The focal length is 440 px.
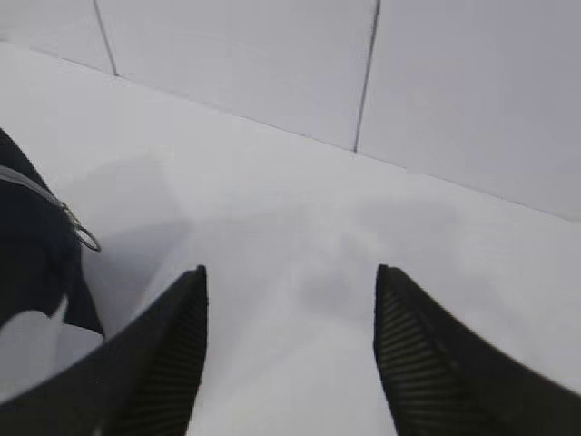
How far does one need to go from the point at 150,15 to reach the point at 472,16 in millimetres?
402

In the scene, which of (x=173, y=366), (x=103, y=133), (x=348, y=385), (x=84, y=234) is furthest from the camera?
(x=103, y=133)

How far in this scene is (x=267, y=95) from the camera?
0.57 meters

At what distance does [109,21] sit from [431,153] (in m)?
0.48

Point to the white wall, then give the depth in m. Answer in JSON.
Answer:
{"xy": [363, 64], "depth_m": 0.479}

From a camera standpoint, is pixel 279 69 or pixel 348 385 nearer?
pixel 348 385

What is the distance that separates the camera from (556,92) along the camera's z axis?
0.40 metres

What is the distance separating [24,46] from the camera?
2.516 ft

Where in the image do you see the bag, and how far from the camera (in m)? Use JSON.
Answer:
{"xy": [33, 236], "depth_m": 0.249}

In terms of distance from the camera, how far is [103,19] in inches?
25.00

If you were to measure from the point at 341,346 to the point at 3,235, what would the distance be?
0.862ft

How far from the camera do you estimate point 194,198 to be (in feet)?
1.65

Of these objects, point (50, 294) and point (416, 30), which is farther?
point (416, 30)

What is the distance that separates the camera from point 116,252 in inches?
17.64

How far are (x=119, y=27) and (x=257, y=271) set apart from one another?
42.2cm

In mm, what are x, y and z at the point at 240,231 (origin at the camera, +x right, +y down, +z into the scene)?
(-55, 31, 470)

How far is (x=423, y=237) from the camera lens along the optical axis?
467mm

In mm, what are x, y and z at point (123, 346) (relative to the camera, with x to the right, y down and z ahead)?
(-30, 26, 79)

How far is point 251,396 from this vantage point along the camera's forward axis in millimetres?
349
